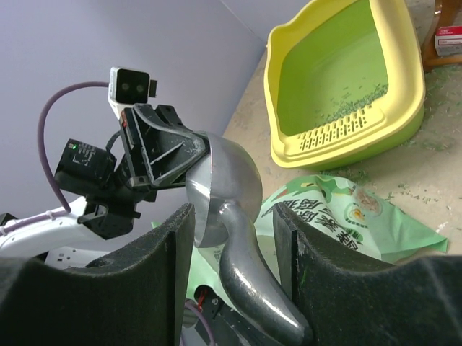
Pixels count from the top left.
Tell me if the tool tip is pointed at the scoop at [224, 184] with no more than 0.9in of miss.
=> No.
